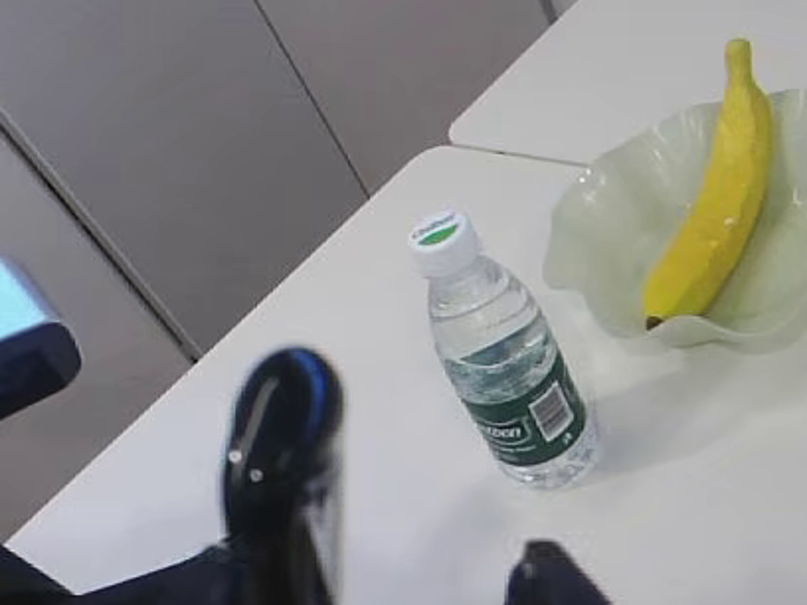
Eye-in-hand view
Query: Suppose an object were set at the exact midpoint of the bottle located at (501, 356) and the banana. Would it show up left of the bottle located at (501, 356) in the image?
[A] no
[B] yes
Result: A
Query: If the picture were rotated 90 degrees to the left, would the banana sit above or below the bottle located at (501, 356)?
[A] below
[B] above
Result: B
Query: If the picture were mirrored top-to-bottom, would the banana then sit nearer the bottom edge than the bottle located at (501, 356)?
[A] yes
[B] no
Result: A
